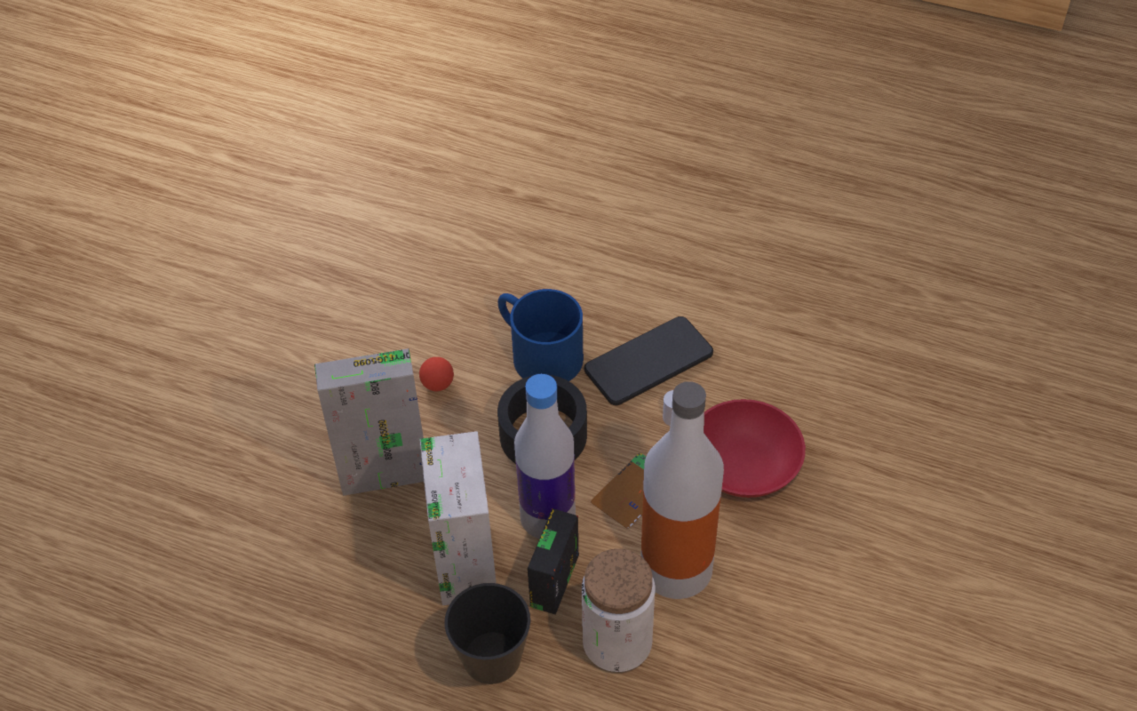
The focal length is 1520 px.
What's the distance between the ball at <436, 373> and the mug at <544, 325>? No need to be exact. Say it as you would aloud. Fifteen centimetres.
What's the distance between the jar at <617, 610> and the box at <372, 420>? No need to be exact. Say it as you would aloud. Thirty-three centimetres.
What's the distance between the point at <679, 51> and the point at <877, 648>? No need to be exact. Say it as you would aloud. Ninety-four centimetres.
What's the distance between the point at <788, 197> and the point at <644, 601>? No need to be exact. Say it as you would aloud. Sixty-nine centimetres.
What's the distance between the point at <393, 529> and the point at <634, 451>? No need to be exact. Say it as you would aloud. Twenty-eight centimetres.
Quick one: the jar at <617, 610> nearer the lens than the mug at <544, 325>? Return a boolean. True
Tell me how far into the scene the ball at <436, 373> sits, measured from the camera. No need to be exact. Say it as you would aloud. One hundred seventy-two centimetres.
